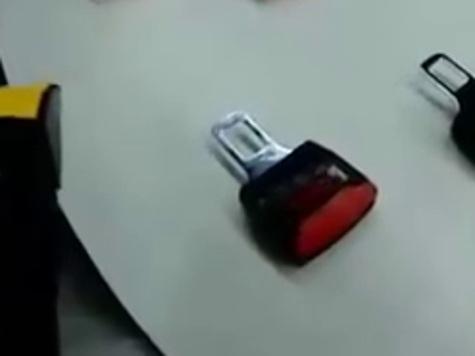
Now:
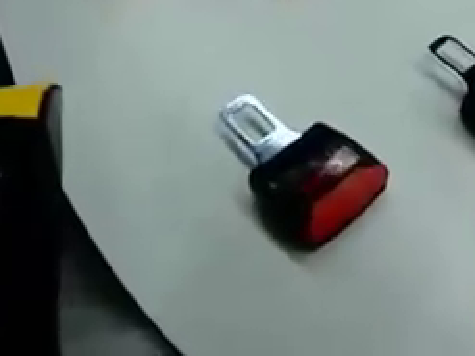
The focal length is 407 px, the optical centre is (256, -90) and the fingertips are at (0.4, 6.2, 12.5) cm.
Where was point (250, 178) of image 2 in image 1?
[241, 193]
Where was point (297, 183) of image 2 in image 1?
[286, 199]
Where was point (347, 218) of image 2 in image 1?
[335, 234]
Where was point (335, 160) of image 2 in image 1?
[324, 178]
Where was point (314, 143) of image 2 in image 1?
[304, 160]
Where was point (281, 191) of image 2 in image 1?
[270, 207]
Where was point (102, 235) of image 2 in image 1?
[98, 245]
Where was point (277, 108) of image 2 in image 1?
[269, 125]
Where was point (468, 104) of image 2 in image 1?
[459, 123]
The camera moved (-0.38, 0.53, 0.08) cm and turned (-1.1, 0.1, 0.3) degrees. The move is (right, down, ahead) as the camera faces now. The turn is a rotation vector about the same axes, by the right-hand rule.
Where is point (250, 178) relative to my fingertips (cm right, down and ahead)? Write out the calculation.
In image 1: (241, 193)
Lens distortion: too large to triangulate
Depth ≈ 15.4 cm
Right of the camera ≈ -0.2 cm
Down from the camera ≈ 12.0 cm
Offset = (right, down, depth) - fingertips = (-0.2, 12.0, 15.4) - (0.4, 6.2, 12.5) = (-0.6, 5.8, 2.9) cm
Between the fingers? no
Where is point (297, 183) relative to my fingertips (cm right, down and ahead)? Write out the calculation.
In image 1: (286, 199)
Lens distortion: significant, but it mostly cancels in the depth
Corrected for the turn = (286, 199) rotated by (1.1, -0.1, -0.3) degrees = (286, 187)
Disparity in x = 286 - 297 = -11 px
Pixels from centre = 286 - 256 = 30 px
Depth = (focal length · move right - pixels from centre · move ahead) / disparity = (407 · (-0.38) - 30 · 0.08) / (-11) = (-154.66 - 2.4) / (-11) = -157.06 / (-11) = 14.3 cm
Right of the camera ≈ 1.7 cm
Down from the camera ≈ 11.5 cm
Offset = (right, down, depth) - fingertips = (1.7, 11.5, 14.3) - (0.4, 6.2, 12.5) = (1.3, 5.3, 1.8) cm
Between the fingers? no
